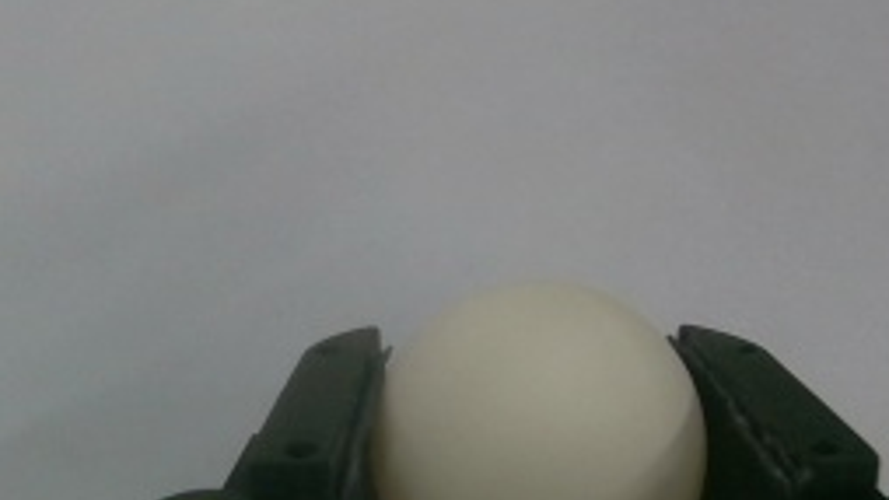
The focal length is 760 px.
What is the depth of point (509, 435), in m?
0.074
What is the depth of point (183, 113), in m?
0.209
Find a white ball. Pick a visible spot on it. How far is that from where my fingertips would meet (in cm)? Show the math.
Where the fingertips would meet: pixel (520, 393), depth: about 11.4 cm
White ball: pixel (540, 442), depth: about 7.4 cm
Ahead = object depth - fingertip depth = 7.4 - 11.4 = -4.0 cm
Right of the fingertips: about -0.1 cm
Down from the fingertips: about 0.2 cm
Distance = sqrt(ahead^2 + right^2 + down^2) = sqrt((-4.0)^2 + (-0.1)^2 + 0.2^2) = 4.0 cm
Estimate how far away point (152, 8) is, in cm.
22.6
